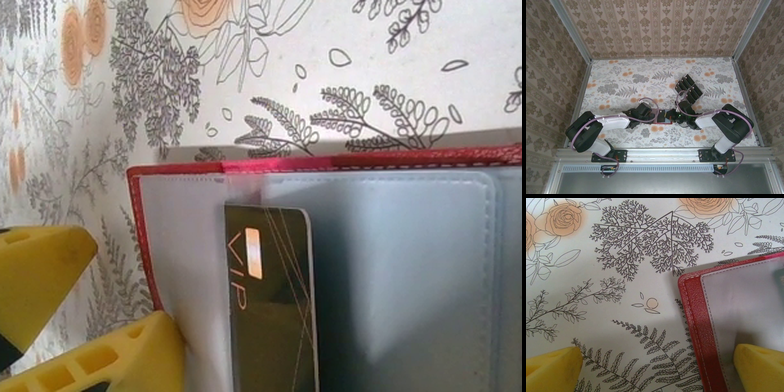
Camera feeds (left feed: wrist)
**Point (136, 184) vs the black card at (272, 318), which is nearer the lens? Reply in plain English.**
Comparing how far point (136, 184) and the black card at (272, 318) are from the camera, the nearer is the black card at (272, 318).

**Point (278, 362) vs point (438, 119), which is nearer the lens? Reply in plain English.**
Comparing how far point (278, 362) and point (438, 119) are from the camera, the nearer is point (438, 119).

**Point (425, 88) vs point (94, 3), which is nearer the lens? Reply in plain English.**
Comparing how far point (425, 88) and point (94, 3) are from the camera, the nearer is point (425, 88).

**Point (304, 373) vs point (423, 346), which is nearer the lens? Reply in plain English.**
Comparing how far point (304, 373) and point (423, 346) are from the camera, the nearer is point (423, 346).

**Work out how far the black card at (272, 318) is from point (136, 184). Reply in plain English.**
The real-world distance between the black card at (272, 318) and point (136, 184) is approximately 3.7 inches.

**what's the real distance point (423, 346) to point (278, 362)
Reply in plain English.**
Measured in 3D, the distance from point (423, 346) to point (278, 362) is 1.5 inches.

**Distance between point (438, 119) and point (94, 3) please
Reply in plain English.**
From point (438, 119) to point (94, 3) it is 7.9 inches.

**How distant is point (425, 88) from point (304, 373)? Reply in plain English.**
Straight-line distance, point (304, 373) to point (425, 88): 2.4 inches.

